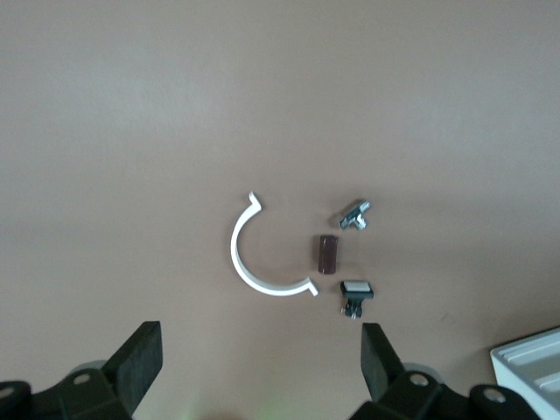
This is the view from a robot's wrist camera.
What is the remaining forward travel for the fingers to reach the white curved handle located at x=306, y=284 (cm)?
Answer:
39.7 centimeters
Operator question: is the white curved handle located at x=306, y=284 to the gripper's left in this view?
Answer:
No
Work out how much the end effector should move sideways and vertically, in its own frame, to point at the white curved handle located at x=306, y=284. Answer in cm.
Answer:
Right: 5.0 centimeters, down: 9.2 centimeters
